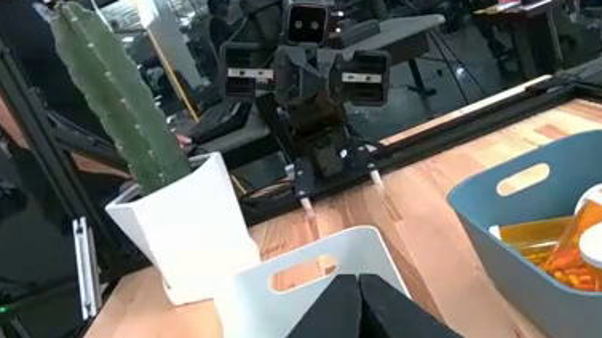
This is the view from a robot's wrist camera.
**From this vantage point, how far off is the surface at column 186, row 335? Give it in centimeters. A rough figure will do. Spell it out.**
fifty-two centimetres

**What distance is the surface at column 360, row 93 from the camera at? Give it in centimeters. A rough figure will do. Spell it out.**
sixty-one centimetres

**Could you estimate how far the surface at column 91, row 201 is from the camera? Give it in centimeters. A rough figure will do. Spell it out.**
seventy-four centimetres

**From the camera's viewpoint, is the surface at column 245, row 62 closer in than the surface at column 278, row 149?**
yes

